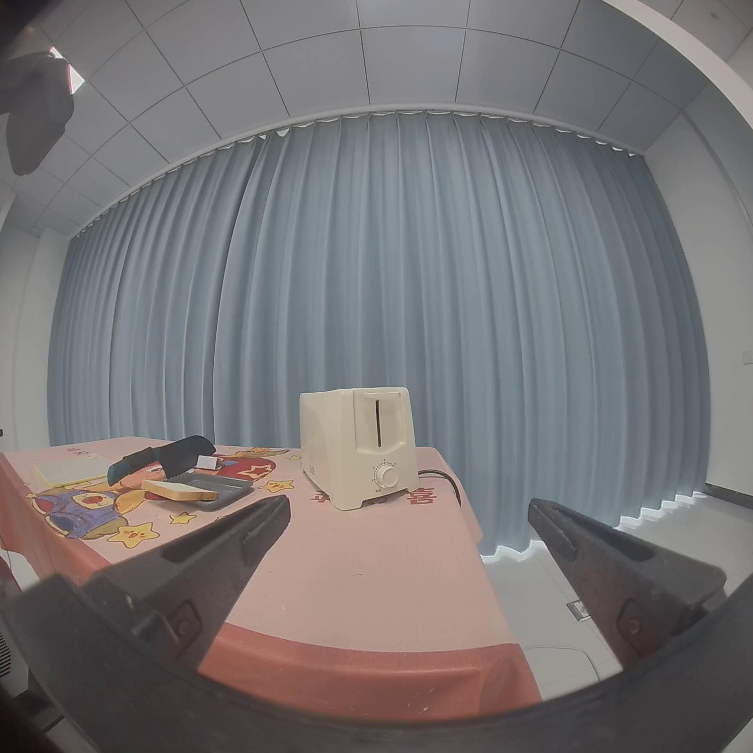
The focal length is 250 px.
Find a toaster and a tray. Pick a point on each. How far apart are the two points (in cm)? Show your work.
Toaster: at (360, 446), depth ≈ 33.2 cm
Tray: at (219, 485), depth ≈ 34.9 cm
Gap across the image ≈ 27.3 cm
Depth gap = 34.9 - 33.2 = 1.7 cm
Total distance = √(gap across the image² + depth gap²) = √(27.3² + 1.7²) = 27.4 cm
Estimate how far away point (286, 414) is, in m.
1.158
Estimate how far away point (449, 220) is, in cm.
123.3
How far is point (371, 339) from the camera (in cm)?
121.1
